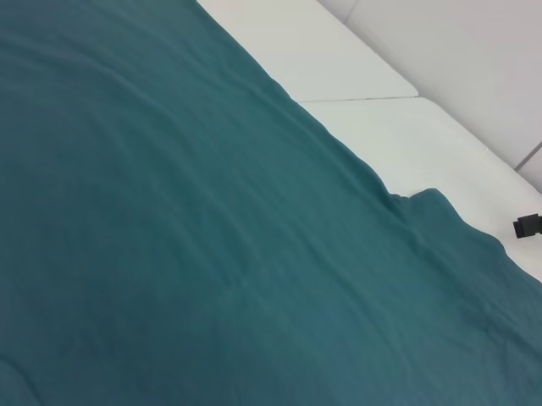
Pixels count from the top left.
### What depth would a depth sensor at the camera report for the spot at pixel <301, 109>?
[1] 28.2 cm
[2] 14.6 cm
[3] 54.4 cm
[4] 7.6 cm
[3] 54.4 cm

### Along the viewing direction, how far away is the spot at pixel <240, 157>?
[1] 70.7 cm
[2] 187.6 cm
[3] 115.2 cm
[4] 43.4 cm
[4] 43.4 cm

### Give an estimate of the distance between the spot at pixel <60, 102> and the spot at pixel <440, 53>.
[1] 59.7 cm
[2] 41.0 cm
[1] 59.7 cm

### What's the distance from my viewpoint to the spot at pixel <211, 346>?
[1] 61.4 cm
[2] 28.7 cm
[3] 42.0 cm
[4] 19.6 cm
[2] 28.7 cm

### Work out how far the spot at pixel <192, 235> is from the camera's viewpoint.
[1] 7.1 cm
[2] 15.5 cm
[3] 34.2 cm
[3] 34.2 cm

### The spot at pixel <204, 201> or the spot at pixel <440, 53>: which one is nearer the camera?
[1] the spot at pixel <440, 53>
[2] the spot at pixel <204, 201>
[2] the spot at pixel <204, 201>

